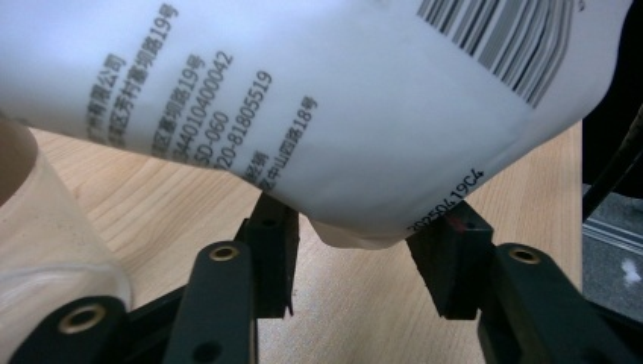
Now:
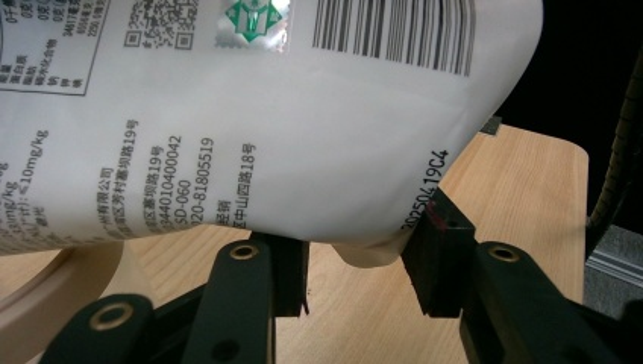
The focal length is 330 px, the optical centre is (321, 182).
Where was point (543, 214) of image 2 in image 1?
[538, 154]
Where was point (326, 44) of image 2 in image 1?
moved
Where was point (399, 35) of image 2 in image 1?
moved
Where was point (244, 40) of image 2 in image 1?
out of view
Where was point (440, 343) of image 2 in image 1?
hidden
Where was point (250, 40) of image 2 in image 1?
out of view
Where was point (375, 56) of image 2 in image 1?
moved
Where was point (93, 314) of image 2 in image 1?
on the gripper
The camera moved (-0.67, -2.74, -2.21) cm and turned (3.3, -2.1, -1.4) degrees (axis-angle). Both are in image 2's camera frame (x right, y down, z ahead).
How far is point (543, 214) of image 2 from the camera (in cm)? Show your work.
Match in image 1: (538, 154)
Lens distortion: small
Without the rotation = (538, 154) rotated by (-3.3, 2.1, 1.4) degrees = (556, 178)
Parallax in y = 178 - 214 = -36 px
Pixels from centre = 178 - 182 = -4 px
Depth = (focal length * move down - pixels from centre * move ahead) / parallax = (330 * (-2.74) - (-4) * (-2.21)) / (-36) = (-904.2 - 8.84) / (-36) = -913.04 / (-36) = 25.4 cm
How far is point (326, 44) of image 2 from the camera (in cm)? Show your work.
Match in image 1: it moved, so can't triangulate
Depth by eye ~ 5.9 cm
